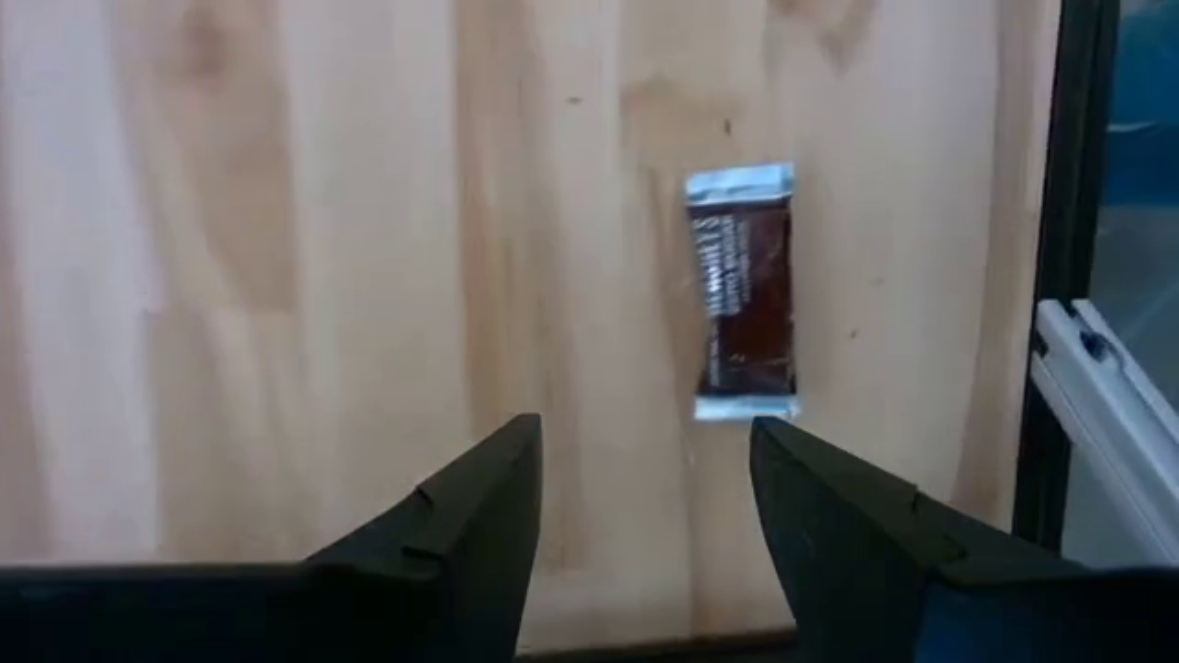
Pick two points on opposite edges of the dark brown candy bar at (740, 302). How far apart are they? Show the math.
Physical size: about 6.9 cm
Edges: (738, 169), (742, 406)
Size in the image = sqrt((742 - 738)^2 + (406 - 169)^2) = 237 px
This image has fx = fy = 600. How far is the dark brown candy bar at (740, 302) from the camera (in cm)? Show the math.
Distance = focal length * physical size / size in the image = 600 * 6.9 / 237 = 17.5 cm
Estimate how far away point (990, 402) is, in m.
0.200
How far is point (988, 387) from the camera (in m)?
0.199
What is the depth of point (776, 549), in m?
0.094
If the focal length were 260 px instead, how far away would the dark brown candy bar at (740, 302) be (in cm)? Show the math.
Distance = focal length * physical size / size in the image = 260 * 6.9 / 237 = 7.6 cm
